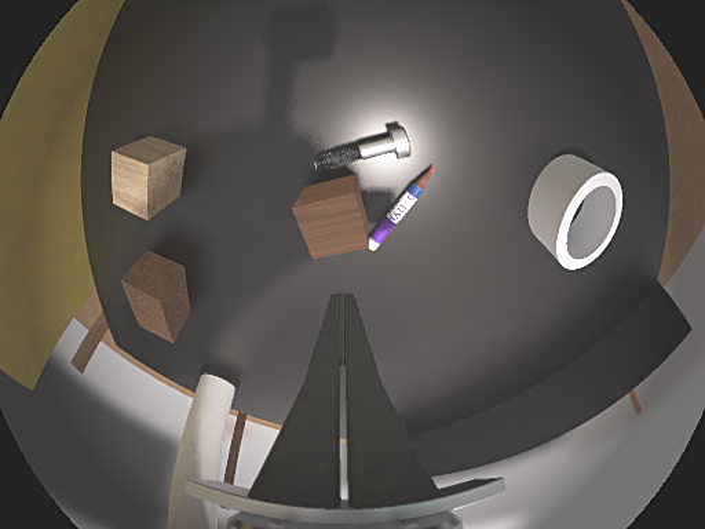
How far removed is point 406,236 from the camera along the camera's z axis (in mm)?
201

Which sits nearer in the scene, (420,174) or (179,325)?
(420,174)

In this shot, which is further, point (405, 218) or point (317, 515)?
point (405, 218)

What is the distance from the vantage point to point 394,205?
179 mm

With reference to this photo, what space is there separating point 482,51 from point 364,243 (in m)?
0.171

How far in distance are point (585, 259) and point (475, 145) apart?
15.9cm

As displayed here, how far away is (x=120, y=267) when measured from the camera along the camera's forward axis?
23.3 centimetres

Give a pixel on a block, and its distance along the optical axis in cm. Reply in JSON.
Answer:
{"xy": [332, 216], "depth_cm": 14.6}

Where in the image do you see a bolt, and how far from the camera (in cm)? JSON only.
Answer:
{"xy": [368, 150], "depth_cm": 14.2}

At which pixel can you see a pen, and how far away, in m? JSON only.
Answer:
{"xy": [400, 210], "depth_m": 0.175}

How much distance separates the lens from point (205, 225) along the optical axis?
0.640 ft

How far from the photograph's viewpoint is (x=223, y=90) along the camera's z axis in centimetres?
12.3

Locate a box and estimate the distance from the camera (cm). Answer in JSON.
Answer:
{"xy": [157, 295], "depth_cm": 18.4}

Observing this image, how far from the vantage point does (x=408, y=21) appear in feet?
0.310

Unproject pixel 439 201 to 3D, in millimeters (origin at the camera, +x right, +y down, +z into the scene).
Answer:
(71, -51, 180)

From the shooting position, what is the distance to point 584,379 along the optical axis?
35.6cm

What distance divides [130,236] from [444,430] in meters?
0.955

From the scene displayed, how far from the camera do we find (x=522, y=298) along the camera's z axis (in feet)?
0.818

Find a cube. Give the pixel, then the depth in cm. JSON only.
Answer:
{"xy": [146, 175], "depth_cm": 11.4}

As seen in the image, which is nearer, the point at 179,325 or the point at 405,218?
the point at 405,218

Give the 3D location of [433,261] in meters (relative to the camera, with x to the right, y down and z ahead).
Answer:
(0.077, -0.003, 0.216)

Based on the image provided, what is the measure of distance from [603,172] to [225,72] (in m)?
0.299
